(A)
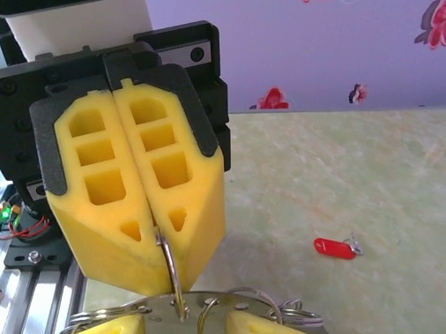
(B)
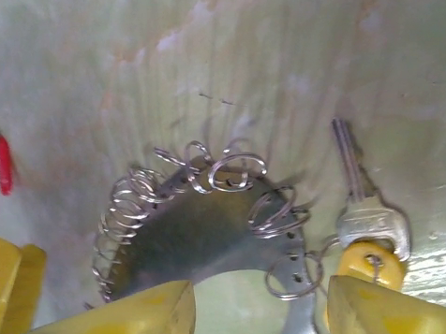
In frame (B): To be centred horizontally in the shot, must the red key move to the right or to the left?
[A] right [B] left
A
